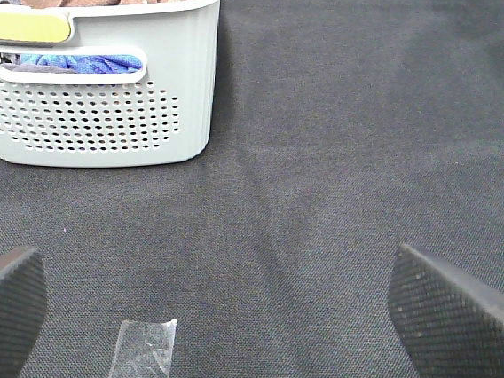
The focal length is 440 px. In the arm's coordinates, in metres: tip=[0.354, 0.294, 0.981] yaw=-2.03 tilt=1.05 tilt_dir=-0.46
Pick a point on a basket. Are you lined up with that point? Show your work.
Basket: at (144, 117)
Spot straight below the gripper: below the picture
Offset right in the picture ≈ -0.062 m
Offset up in the picture ≈ 0.226 m
Picture right, in the arm's axes = (cos(yaw), sin(yaw)) = (cos(-2.03), sin(-2.03)) = (-0.443, -0.896)
Picture up, in the arm's axes = (-sin(yaw), cos(yaw)) = (0.896, -0.443)
Move = offset right × picture right + offset up × picture up = -0.062 × (-0.443, -0.896) + 0.226 × (0.896, -0.443) = (0.230, -0.045) m
Goal = tip + move = (0.354, 0.294) + (0.230, -0.045) = (0.584, 0.249) m
Length of the move = √(0.230² + (-0.045)²) = 0.234 m
Lined up (within 0.02 m)? 0.234 ≥ 0.02, so no
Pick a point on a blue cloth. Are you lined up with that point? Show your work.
Blue cloth: at (92, 64)
Spot straight below the gripper: below the picture
Offset right in the picture ≈ -0.104 m
Offset up in the picture ≈ 0.249 m
Picture right, in the arm's axes = (cos(yaw), sin(yaw)) = (cos(-2.03), sin(-2.03)) = (-0.443, -0.896)
Picture up, in the arm's axes = (-sin(yaw), cos(yaw)) = (0.896, -0.443)
Move = offset right × picture right + offset up × picture up = -0.104 × (-0.443, -0.896) + 0.249 × (0.896, -0.443) = (0.269, -0.017) m
Goal = tip + move = (0.354, 0.294) + (0.269, -0.017) = (0.623, 0.277) m
Length of the move = √(0.269² + (-0.017)²) = 0.270 m
Lined up (within 0.02 m)? 0.270 ≥ 0.02, so no
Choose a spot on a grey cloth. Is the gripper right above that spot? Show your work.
Grey cloth: at (357, 144)
Spot straight below the gripper: below the picture
Offset right in the picture ≈ 0.153 m
Offset up in the picture ≈ 0.259 m
Picture right, in the arm's axes = (cos(yaw), sin(yaw)) = (cos(-2.03), sin(-2.03)) = (-0.443, -0.896)
Picture up, in the arm's axes = (-sin(yaw), cos(yaw)) = (0.896, -0.443)
Move = offset right × picture right + offset up × picture up = 0.153 × (-0.443, -0.896) + 0.259 × (0.896, -0.443) = (0.164, -0.252) m
Goal = tip + move = (0.354, 0.294) + (0.164, -0.252) = (0.518, 0.042) m
Length of the move = √(0.164² + (-0.252)²) = 0.301 m
Lined up (within 0.02 m)? 0.301 ≥ 0.02, so no
